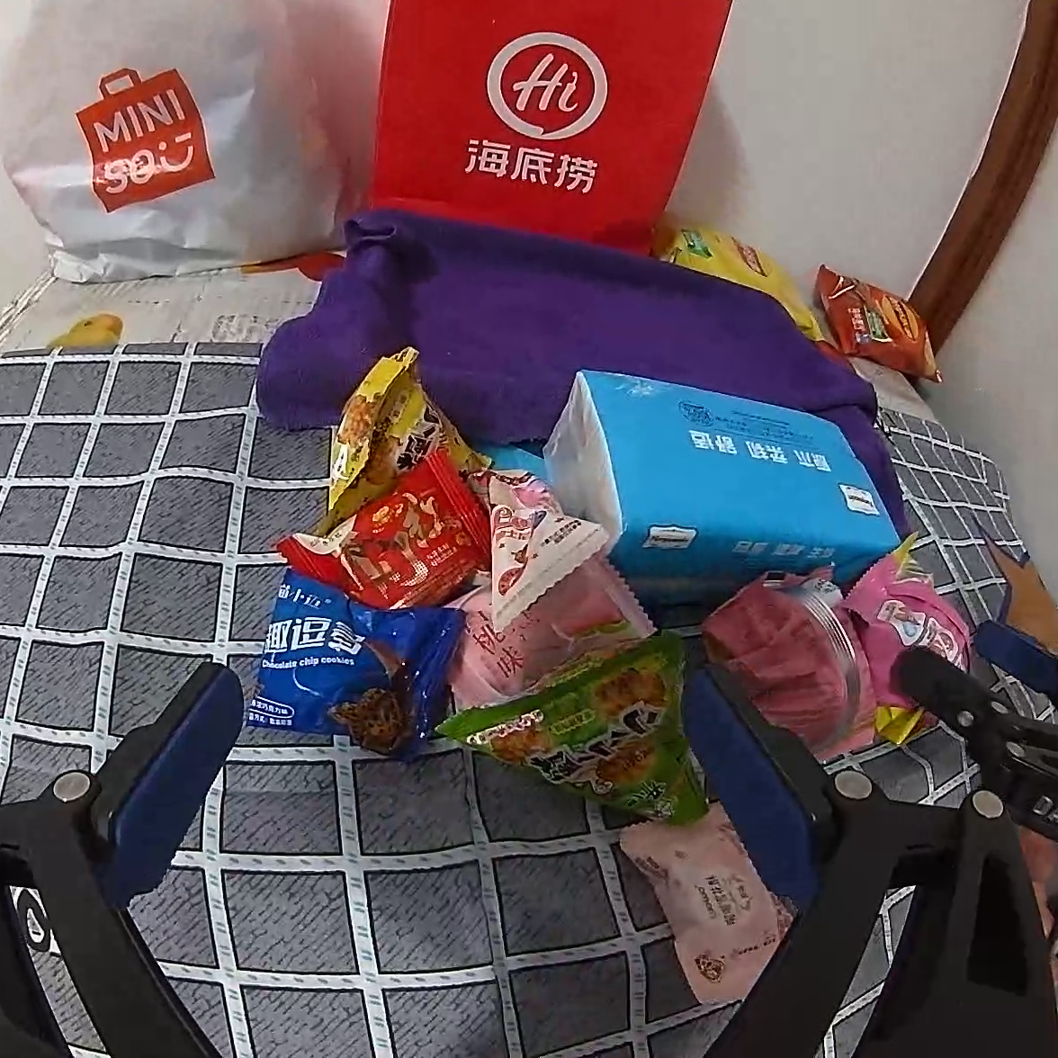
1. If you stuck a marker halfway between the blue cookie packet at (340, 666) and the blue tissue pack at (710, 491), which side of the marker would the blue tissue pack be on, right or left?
Right.
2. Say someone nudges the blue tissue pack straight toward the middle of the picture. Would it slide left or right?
Left.
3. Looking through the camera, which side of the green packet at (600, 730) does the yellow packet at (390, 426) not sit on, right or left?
Right.
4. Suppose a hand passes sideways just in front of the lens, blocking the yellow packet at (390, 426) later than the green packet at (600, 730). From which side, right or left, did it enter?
Right.
